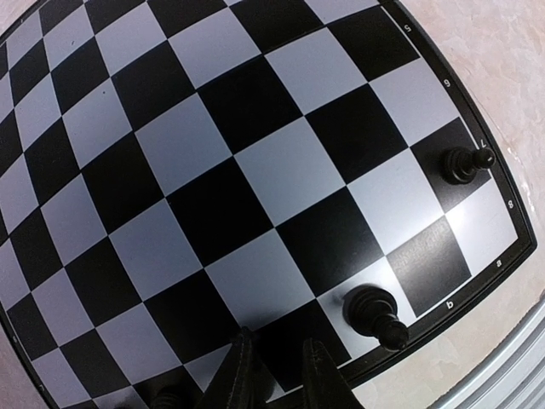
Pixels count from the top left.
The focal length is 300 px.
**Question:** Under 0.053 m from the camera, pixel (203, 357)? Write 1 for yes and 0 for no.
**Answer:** 0

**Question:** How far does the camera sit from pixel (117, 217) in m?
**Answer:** 0.114 m

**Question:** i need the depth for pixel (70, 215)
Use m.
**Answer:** 0.115 m

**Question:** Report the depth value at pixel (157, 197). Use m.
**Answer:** 0.114 m

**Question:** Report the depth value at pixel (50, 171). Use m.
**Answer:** 0.116 m

